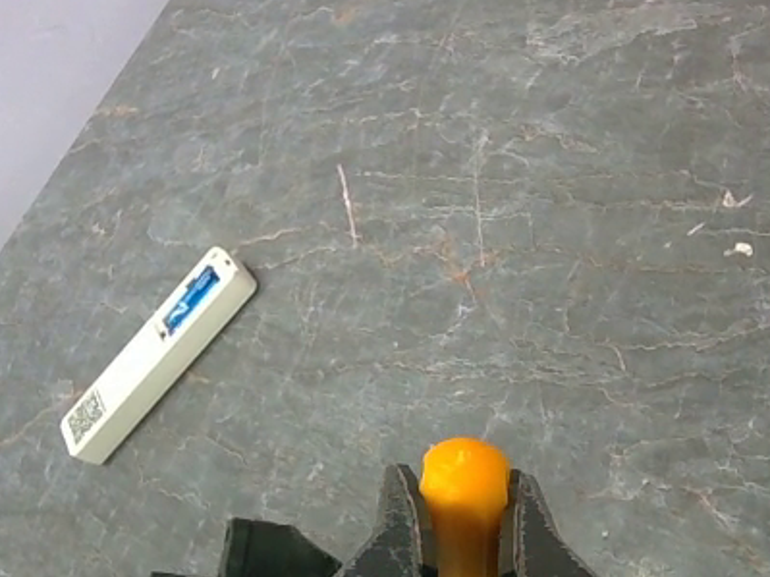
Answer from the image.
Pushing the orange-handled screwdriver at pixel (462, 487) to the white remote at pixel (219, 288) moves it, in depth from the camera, farther
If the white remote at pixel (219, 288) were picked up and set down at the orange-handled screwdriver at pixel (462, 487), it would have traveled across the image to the right.
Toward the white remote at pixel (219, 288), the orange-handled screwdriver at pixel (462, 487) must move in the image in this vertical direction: up.
